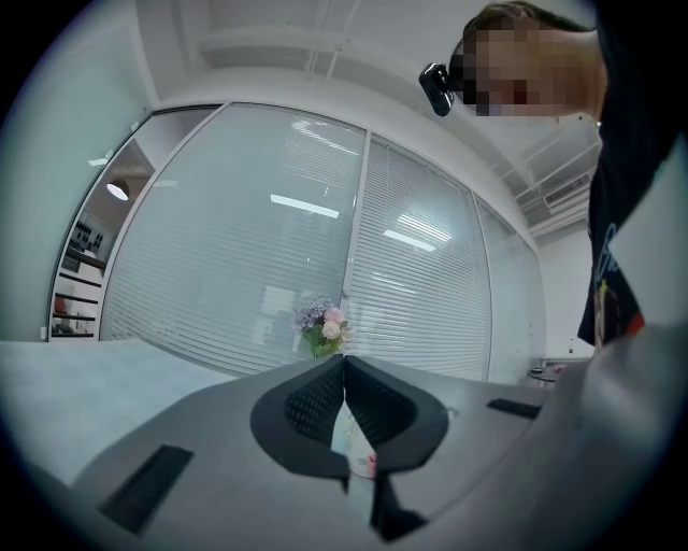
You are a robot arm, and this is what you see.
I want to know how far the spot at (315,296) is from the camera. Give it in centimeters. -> around 60.8 cm
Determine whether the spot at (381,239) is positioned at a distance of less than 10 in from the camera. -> no
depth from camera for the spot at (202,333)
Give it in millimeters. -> around 459 mm
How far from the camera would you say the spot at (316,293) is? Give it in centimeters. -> around 61.3 cm
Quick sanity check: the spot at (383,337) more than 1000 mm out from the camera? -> no
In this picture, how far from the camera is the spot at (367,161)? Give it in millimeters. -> around 848 mm
